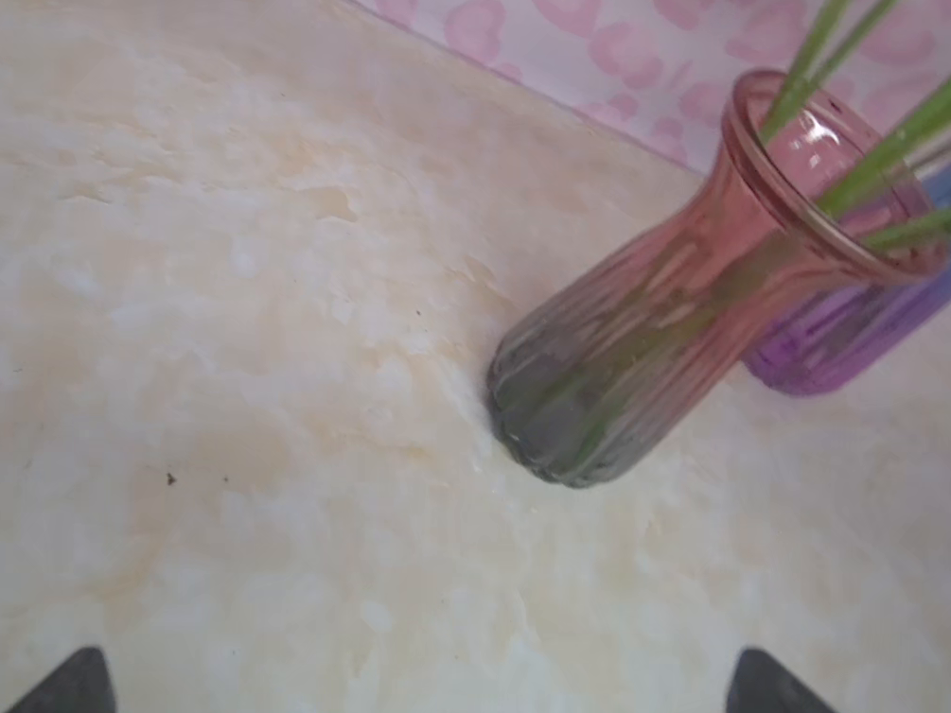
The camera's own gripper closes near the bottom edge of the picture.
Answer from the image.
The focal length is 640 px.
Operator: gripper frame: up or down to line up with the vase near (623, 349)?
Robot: down
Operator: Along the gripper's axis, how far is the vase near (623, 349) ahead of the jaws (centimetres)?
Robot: 20.7 centimetres
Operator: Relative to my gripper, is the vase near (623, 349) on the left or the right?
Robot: right
